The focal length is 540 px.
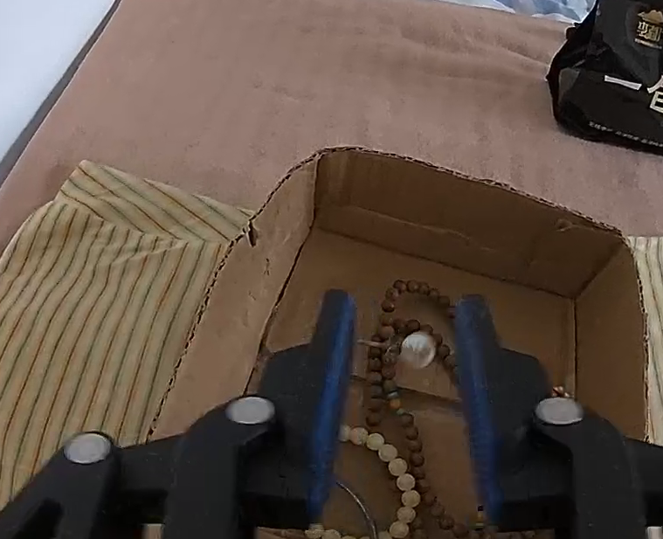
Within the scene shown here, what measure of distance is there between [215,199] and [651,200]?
298mm

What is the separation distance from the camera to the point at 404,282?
0.263 meters

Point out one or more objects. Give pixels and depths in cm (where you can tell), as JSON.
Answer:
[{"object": "pale bead bracelet", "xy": [391, 482]}, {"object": "open cardboard box", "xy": [605, 264], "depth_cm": 24.9}]

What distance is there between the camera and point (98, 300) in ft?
0.876

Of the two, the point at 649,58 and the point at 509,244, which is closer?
the point at 509,244

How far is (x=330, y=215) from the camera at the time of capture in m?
0.286

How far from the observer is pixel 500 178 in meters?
0.341

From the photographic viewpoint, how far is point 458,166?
344 mm

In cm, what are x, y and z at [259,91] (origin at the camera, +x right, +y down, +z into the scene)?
(-5.4, -12.7, 37.3)

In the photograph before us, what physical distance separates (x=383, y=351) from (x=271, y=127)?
6.99 inches

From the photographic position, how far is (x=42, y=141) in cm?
32.7

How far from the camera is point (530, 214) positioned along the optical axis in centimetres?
24.6

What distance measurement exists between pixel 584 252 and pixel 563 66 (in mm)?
191

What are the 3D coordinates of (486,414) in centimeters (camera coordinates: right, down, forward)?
(2.4, 2.4, 8.2)

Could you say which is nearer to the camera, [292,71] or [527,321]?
[527,321]

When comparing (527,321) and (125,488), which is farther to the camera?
(527,321)

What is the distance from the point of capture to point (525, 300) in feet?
0.916

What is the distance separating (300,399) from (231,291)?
136 millimetres
